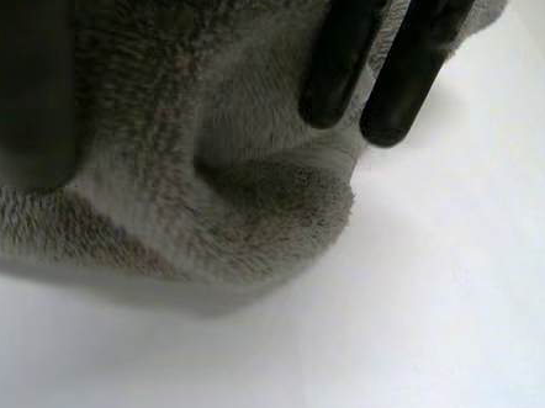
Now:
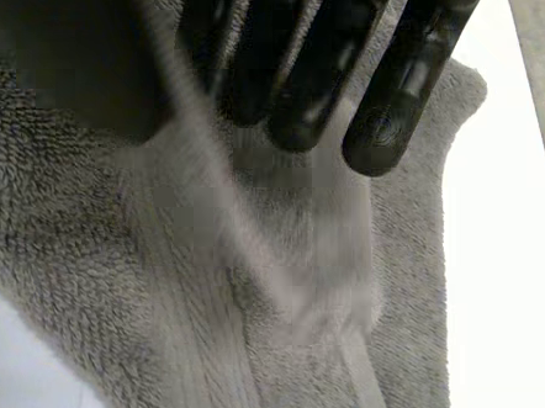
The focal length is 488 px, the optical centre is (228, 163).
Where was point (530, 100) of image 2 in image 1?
out of view
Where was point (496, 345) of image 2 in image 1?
out of view
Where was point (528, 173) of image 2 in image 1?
out of view
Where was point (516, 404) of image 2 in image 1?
out of view
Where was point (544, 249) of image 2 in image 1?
out of view
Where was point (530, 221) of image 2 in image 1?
out of view
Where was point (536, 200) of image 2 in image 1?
out of view
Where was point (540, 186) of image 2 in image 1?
out of view
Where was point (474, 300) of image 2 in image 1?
out of view
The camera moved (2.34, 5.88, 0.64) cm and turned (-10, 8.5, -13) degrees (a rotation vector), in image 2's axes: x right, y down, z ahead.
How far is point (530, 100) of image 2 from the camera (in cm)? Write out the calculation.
Same point in image 1: out of view, so can't triangulate
Depth by eye ≈ 59.6 cm
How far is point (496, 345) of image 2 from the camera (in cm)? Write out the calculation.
Same point in image 1: out of view, so can't triangulate
Depth by eye ≈ 37.3 cm
